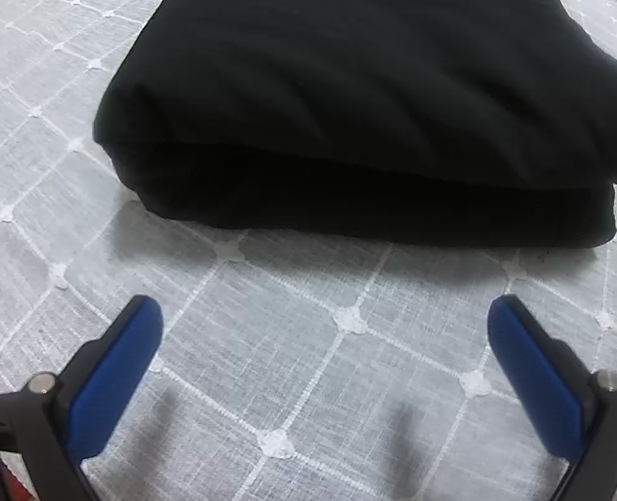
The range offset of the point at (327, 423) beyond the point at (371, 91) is 2.1cm.
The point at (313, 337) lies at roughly 16.1cm from the camera.
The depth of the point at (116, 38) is 24.7cm.
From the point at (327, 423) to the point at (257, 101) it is 12.6cm.
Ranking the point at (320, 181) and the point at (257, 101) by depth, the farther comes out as the point at (320, 181).
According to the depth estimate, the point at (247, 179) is 16.7cm from the camera.
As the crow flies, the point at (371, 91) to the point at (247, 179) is 7.0cm.
